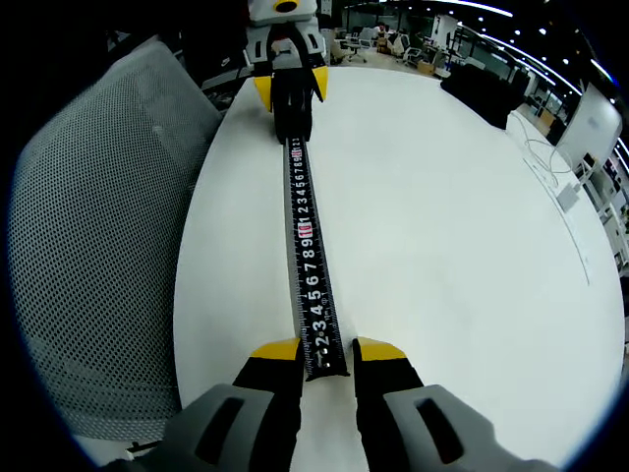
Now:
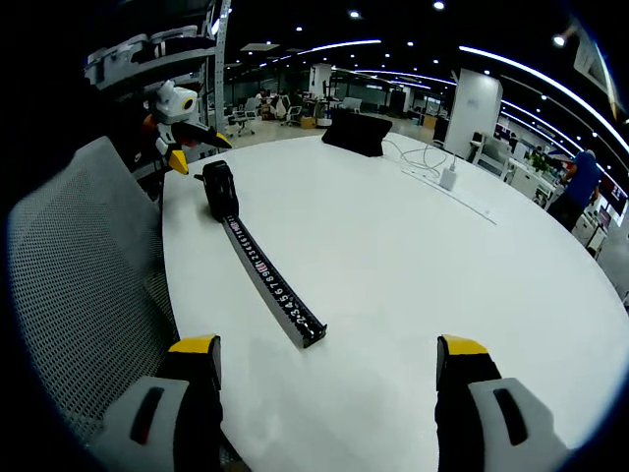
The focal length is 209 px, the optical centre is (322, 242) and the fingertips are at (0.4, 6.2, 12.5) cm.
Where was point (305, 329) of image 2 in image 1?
[318, 358]
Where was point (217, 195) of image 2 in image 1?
[285, 108]
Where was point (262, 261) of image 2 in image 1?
[311, 219]
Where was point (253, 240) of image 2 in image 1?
[310, 182]
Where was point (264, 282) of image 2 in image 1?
[297, 256]
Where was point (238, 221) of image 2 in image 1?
[303, 149]
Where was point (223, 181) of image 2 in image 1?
[294, 91]
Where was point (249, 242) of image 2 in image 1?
[305, 183]
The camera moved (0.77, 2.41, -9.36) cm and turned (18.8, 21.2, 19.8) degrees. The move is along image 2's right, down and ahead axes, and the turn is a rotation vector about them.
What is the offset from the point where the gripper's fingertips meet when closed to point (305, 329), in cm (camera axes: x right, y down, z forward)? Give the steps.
Same point in image 1: (318, 358)
Lens distortion: large, but it has little effect on this depth
Corrected for the turn = (318, 358) rotated by (-18.8, -21.2, -19.8) degrees = (295, 489)
Parallax in y = 489 - 329 = 160 px
Pixels from centre = 489 - 242 = 247 px
Depth = (focal length × move down - pixels from centre × move ahead) / parallax = (209 × 2.41 - 247 × (-9.36)) / 160 = (503.69 - (-2311.92)) / 160 = 2815.61 / 160 = 17.6 cm
Right of the camera ≈ -1.5 cm
Down from the camera ≈ 7.8 cm
Offset = (right, down, depth) - fingertips = (-1.5, 7.8, 17.6) - (0.4, 6.2, 12.5) = (-1.9, 1.6, 5.1) cm
Between the fingers? no
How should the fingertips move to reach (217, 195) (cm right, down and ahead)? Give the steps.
Same point in image 1: (285, 108)
Lens distortion: large, but it has little effect on this depth
Corrected for the turn = (285, 108) rotated by (-18.8, -21.2, -19.8) degrees = (172, 209)
Parallax in x = 172 - 217 = -45 px
Pixels from centre = 172 - 322 = -150 px
Depth = (focal length × move right - pixels from centre × move ahead) / parallax = (209 × 0.77 - (-150) × (-9.36)) / (-45) = (160.93 - 1404) / (-45) = -1243.07 / (-45) = 27.6 cm
Right of the camera ≈ -15.4 cm
Down from the camera ≈ -6.9 cm
Offset = (right, down, depth) - fingertips = (-15.4, -6.9, 27.6) - (0.4, 6.2, 12.5) = (-15.8, -13.1, 15.1) cm
Between the fingers? no
